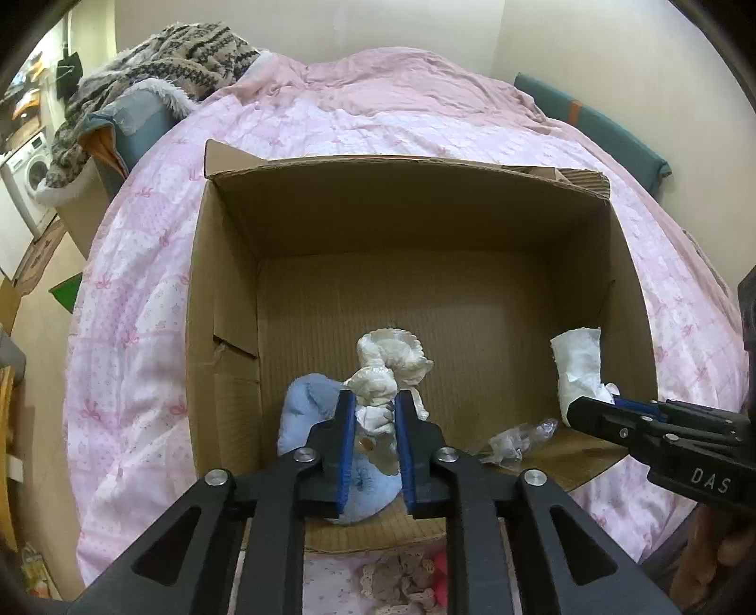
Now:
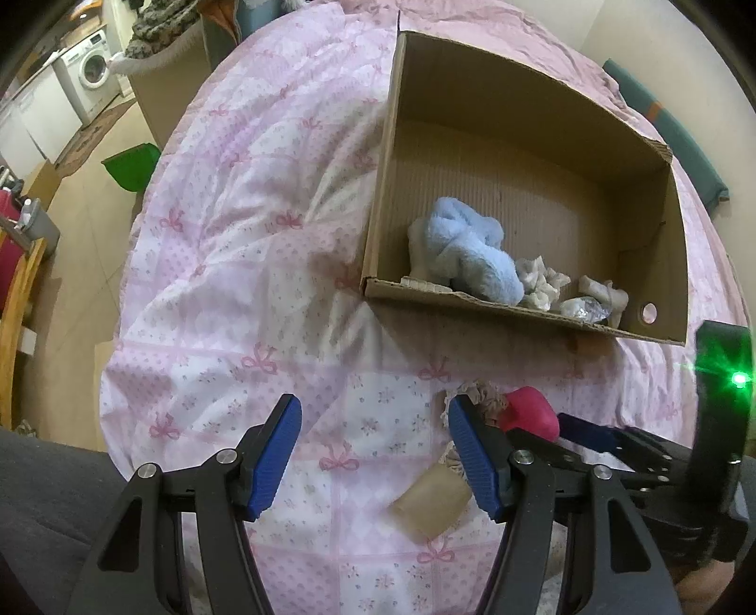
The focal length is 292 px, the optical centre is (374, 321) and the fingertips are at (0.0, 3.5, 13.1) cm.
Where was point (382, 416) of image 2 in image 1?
[306, 595]
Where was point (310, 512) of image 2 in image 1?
out of view
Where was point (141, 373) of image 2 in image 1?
[104, 559]
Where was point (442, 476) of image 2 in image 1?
out of view
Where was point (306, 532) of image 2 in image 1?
out of view
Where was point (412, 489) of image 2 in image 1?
out of view
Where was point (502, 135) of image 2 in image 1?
[387, 241]
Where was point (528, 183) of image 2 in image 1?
[431, 295]
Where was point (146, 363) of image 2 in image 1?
[105, 552]
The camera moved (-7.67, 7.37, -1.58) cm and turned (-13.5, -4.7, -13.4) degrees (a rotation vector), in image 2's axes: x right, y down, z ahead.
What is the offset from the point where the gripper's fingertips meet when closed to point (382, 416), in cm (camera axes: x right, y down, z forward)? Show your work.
Match in image 1: (306, 595)
Lens distortion: too large to triangulate
Depth by eye ~ 18.5 cm
Right of the camera ~ 0.5 cm
Down from the camera ~ 6.2 cm
Offset = (right, down, depth) - fingertips = (0.5, 6.2, 18.5) - (0.0, 3.5, 13.1) = (0.5, 2.7, 5.4) cm
If I closed now, would that point be between the fingertips? no
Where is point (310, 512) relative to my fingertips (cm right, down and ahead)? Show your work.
Match in image 1: out of view, so can't triangulate
Depth by eye ~ 15.1 cm
Right of the camera ~ -4.0 cm
Down from the camera ~ 11.9 cm
Offset = (right, down, depth) - fingertips = (-4.0, 11.9, 15.1) - (0.0, 3.5, 13.1) = (-4.0, 8.4, 2.0) cm
If I closed now, would that point be between the fingertips? no
